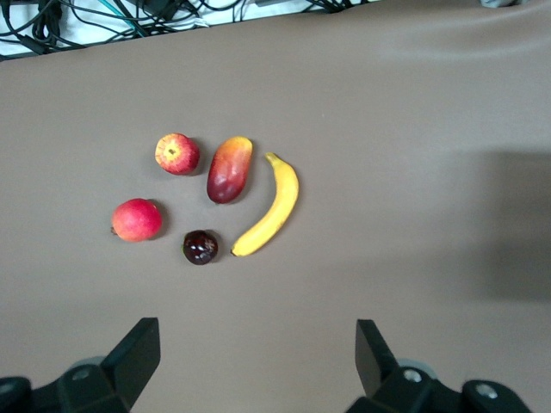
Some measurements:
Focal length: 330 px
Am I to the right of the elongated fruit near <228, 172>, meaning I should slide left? Yes
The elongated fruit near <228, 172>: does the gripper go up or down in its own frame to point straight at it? Up
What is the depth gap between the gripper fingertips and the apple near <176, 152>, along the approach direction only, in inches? 15.6 inches
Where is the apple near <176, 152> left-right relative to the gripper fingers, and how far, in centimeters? 15.7 centimeters to the left
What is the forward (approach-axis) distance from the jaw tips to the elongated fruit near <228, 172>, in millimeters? 395 millimeters
